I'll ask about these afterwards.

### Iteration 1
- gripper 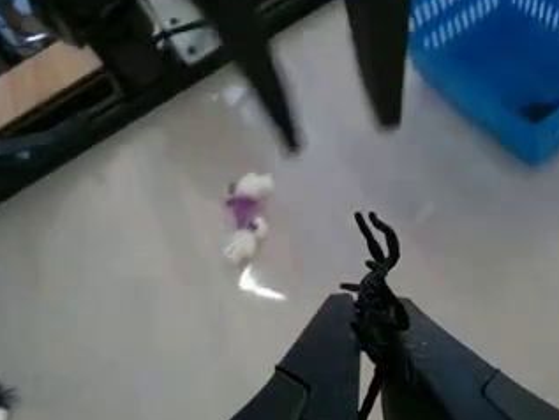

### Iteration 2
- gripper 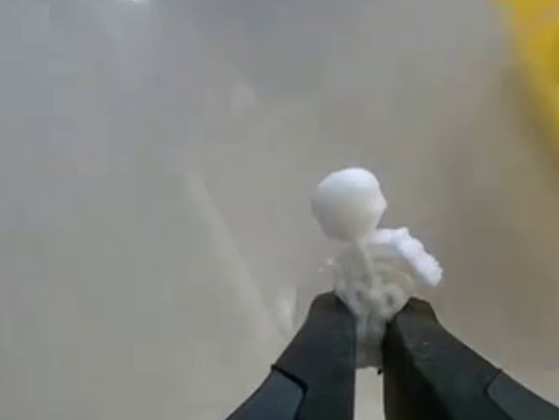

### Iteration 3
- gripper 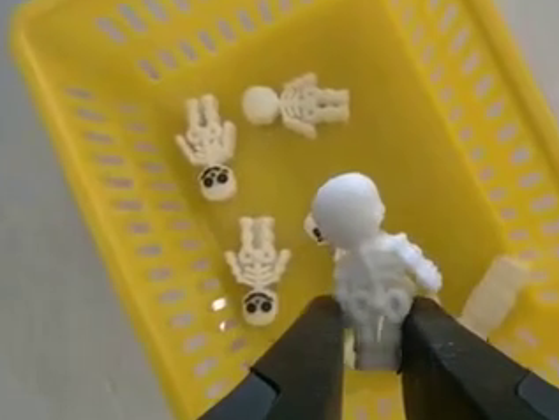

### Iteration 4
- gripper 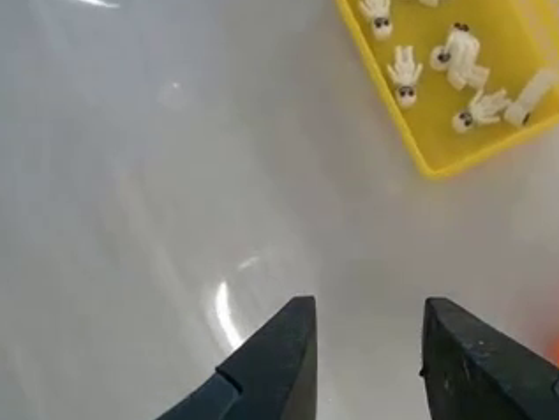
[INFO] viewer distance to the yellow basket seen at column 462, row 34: 0.315 m.
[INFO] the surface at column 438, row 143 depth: 0.321 m.
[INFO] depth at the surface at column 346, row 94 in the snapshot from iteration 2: 0.224 m.
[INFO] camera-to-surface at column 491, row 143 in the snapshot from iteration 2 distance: 0.209 m.
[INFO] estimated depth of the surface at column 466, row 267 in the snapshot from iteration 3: 0.181 m.
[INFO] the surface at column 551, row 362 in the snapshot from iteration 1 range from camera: 0.288 m.
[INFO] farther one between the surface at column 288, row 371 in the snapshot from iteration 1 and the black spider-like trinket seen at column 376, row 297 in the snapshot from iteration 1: The black spider-like trinket seen at column 376, row 297 in the snapshot from iteration 1.
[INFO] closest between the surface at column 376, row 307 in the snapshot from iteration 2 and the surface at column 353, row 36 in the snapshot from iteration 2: The surface at column 376, row 307 in the snapshot from iteration 2.
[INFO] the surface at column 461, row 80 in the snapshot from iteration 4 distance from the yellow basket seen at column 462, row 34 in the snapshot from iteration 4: 0.025 m.
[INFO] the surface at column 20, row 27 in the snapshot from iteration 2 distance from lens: 0.261 m.
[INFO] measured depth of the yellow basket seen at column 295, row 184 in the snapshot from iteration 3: 0.193 m.
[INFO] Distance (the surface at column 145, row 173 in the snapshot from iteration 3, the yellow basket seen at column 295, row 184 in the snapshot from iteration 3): 0.048 m.
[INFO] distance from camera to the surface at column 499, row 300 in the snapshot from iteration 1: 0.315 m.
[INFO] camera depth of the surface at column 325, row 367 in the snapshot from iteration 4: 0.319 m.
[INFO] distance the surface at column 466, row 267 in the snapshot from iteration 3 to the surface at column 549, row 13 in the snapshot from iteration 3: 0.092 m.
